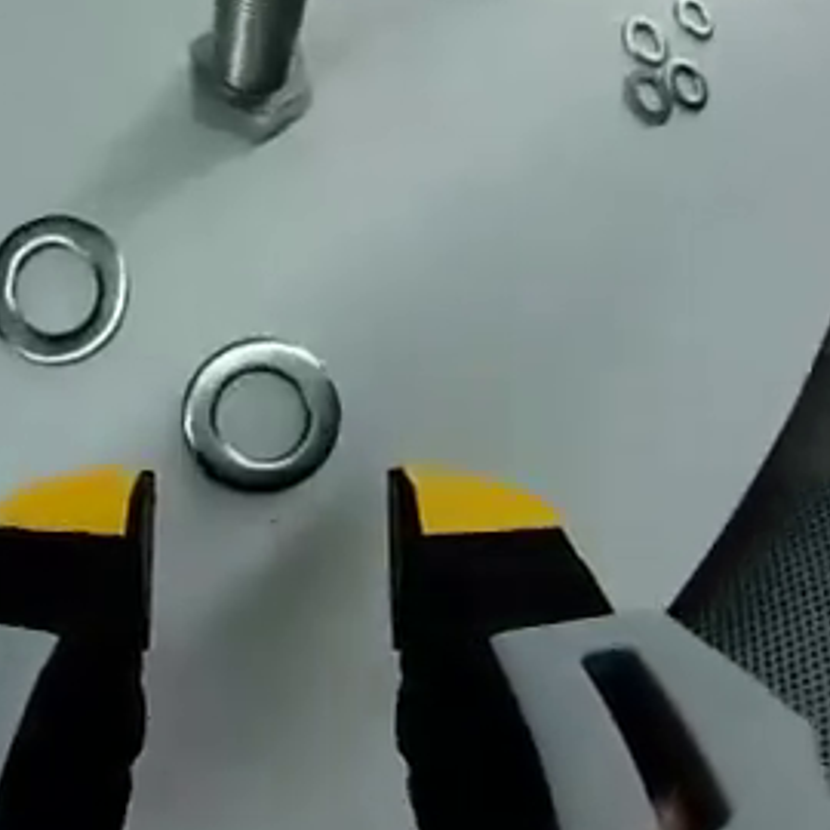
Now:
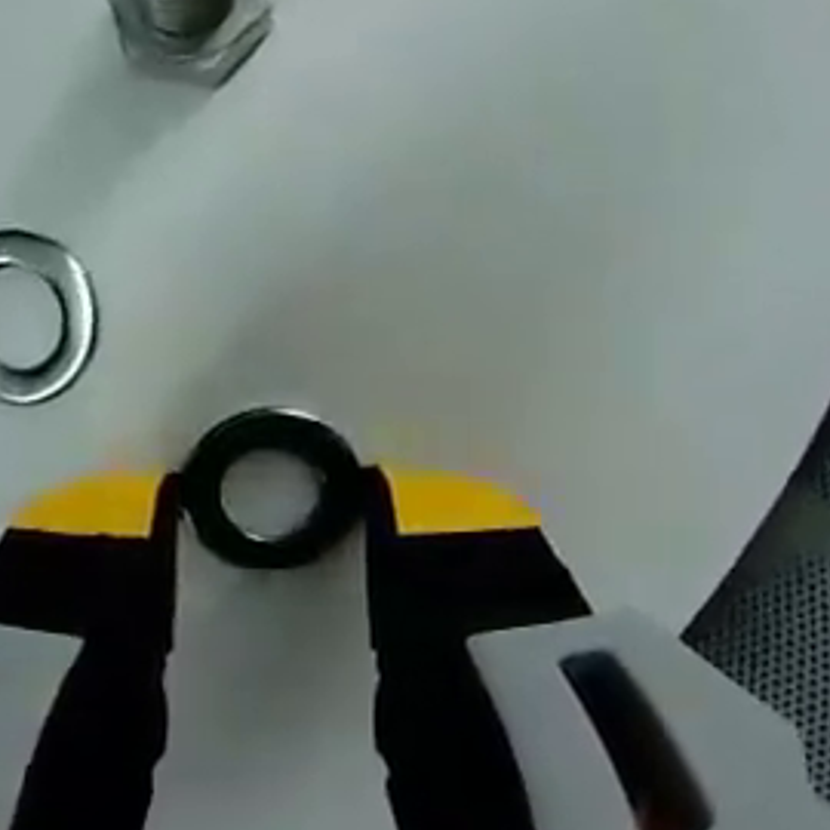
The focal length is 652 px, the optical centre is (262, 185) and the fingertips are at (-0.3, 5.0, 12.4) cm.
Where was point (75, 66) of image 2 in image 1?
[146, 98]
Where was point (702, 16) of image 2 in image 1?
[651, 159]
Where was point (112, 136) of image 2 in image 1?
[168, 160]
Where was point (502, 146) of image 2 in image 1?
[476, 229]
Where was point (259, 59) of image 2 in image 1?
[297, 128]
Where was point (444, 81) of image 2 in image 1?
[435, 171]
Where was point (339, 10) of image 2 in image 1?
[365, 102]
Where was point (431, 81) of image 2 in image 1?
[426, 169]
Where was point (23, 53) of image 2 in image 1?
[106, 82]
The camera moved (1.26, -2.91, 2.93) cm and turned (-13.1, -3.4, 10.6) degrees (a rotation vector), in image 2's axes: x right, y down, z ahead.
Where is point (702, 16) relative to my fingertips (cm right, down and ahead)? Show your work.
Match in image 1: (651, 159)
Lens distortion: too large to triangulate
Depth: about 13.2 cm
Right of the camera: about 11.0 cm
Down from the camera: about -4.2 cm
Offset = (right, down, depth) - fingertips = (11.0, -4.2, 13.2) - (-0.3, 5.0, 12.4) = (11.3, -9.2, 0.8) cm
Between the fingers? no
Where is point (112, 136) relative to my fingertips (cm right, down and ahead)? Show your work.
Match in image 1: (168, 160)
Lens distortion: small
Without the rotation = (168, 160) rotated by (13.1, 3.4, -10.6) degrees = (188, 23)
Parallax in y = 23 - 136 = -113 px
Pixels from centre = 23 - 185 = -162 px
Depth = (focal length * move down - pixels from centre * move ahead) / parallax = (652 * (-2.91) - (-162) * 2.93) / (-113) = (-1897.32 - (-474.66)) / (-113) = -1422.66 / (-113) = 12.6 cm
Right of the camera = (x - centre x) * depth / focal length = (112 - 262) * 12.6 / 652 = -2.9 cm
Down from the camera = (y - centre y) * depth / focal length = (136 - 185) * 12.6 / 652 = -0.9 cm
Offset = (right, down, depth) - fingertips = (-2.9, -0.9, 12.6) - (-0.3, 5.0, 12.4) = (-2.6, -5.9, 0.2) cm
Between the fingers? no
